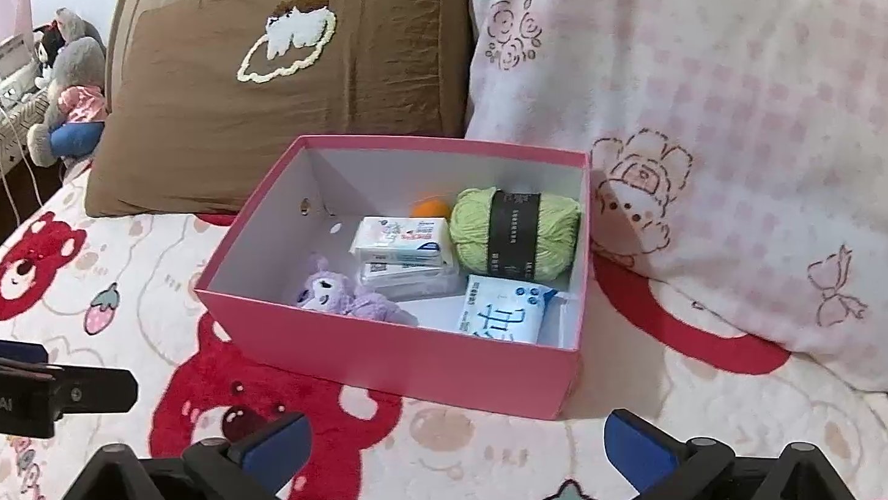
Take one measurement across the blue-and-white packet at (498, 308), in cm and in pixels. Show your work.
True size ≈ 6.6 cm
Edge pixels: (464, 303), (543, 316)
Size in the image = √((543 - 464)² + (316 - 303)²) = 80 px
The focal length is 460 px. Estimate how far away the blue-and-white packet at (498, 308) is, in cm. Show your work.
Distance = focal length × true size / size in the image = 460 × 6.6 / 80 = 38.0 cm
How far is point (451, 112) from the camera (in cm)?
43.5
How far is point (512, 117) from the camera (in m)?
0.38
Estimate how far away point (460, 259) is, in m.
0.40
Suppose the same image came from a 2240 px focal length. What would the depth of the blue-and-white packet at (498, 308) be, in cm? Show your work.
Distance = focal length × true size / size in the image = 2240 × 6.6 / 80 = 184.8 cm
